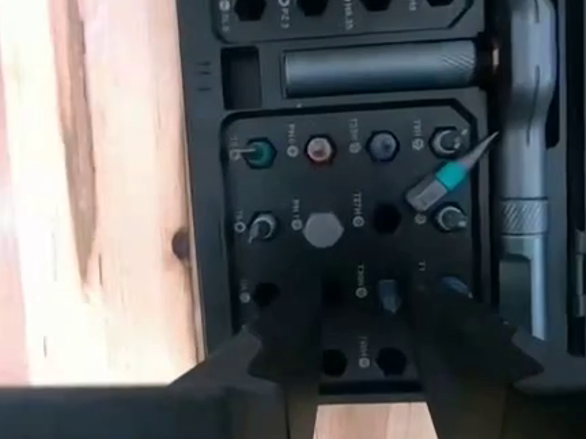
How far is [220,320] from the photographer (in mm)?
107

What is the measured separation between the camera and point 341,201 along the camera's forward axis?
10.1 centimetres

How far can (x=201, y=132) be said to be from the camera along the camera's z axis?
10.7 centimetres

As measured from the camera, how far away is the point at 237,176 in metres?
0.106

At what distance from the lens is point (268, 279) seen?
4.14 inches

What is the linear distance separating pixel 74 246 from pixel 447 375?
10.4 cm

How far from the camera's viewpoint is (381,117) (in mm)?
100

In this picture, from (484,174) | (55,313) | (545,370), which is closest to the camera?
(545,370)

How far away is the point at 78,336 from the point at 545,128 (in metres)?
0.134

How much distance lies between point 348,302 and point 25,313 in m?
0.094

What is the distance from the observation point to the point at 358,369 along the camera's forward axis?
4.07 inches

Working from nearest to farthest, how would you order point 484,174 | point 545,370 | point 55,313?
point 545,370 → point 484,174 → point 55,313

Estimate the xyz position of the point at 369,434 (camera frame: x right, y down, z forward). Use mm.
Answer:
(21, 59, 118)

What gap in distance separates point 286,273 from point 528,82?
0.068 meters

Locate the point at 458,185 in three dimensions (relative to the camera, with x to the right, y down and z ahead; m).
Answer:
(0.038, -0.008, 0.097)

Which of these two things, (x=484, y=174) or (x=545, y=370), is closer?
(x=545, y=370)

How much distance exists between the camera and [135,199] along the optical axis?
0.409 feet

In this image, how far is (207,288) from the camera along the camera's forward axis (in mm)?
108

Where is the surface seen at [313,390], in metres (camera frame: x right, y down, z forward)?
(0.004, 0.036, 0.091)

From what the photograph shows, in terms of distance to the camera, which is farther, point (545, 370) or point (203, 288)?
point (203, 288)

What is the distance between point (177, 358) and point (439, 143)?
91 mm

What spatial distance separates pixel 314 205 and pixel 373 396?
0.047 metres
